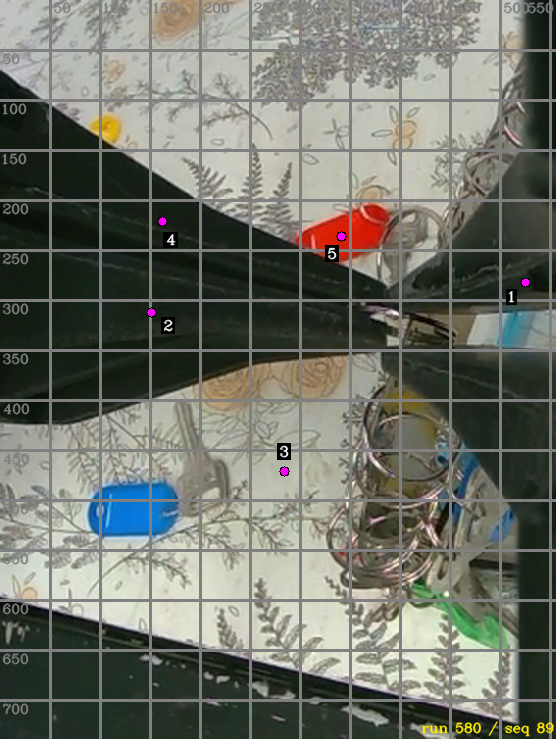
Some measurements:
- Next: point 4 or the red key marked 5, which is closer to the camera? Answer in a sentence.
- Between point 4 and the red key marked 5, the one more in the foreground is point 4.
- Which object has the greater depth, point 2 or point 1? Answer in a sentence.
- In terms of distance to the camera, between point 2 and point 1 the larger belongs to point 2.
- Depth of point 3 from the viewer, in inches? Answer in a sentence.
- Measured from the camera, point 3 is 11.6 in away.
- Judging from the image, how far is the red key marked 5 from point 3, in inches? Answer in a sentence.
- From the red key marked 5 to point 3 it is 4.0 in.
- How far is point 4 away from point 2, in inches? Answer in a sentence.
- The Euclidean distance from point 4 to point 2 measures 0.6 in.
